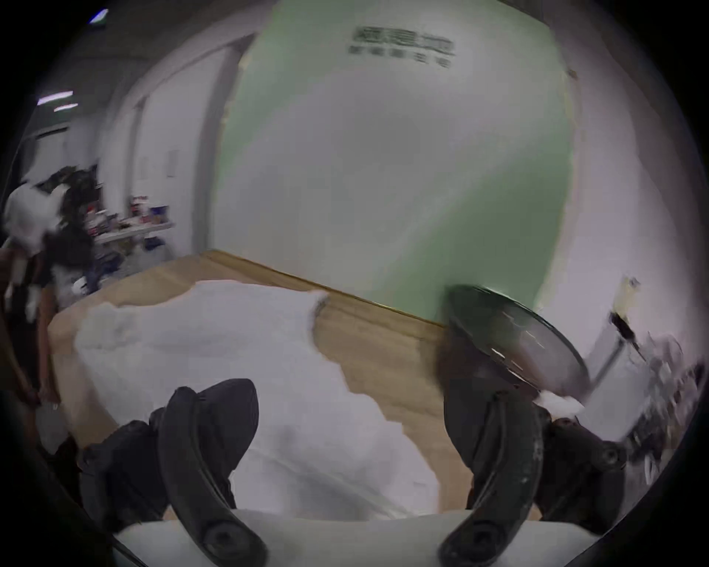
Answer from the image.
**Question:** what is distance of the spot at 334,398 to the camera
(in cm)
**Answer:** 29.5cm

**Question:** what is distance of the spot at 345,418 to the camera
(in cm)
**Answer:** 26.9cm

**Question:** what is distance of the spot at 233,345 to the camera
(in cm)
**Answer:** 33.0cm

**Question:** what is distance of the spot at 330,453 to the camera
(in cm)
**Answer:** 21.5cm

